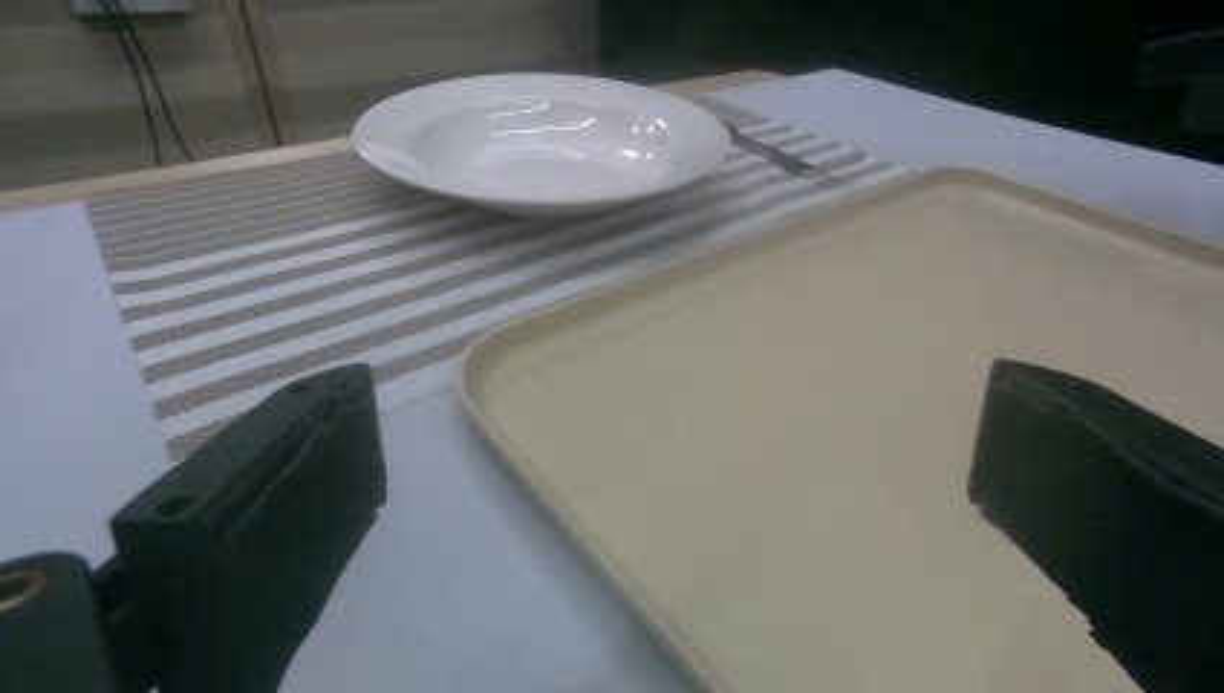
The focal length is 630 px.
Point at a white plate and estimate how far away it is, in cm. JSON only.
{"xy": [538, 145], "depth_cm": 41.5}
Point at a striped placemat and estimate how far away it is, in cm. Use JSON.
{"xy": [295, 267], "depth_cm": 29.2}
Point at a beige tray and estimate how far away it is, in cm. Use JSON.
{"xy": [726, 411], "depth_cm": 22.6}
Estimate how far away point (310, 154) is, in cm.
39.9
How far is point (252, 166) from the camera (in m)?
0.38
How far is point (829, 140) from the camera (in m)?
0.48
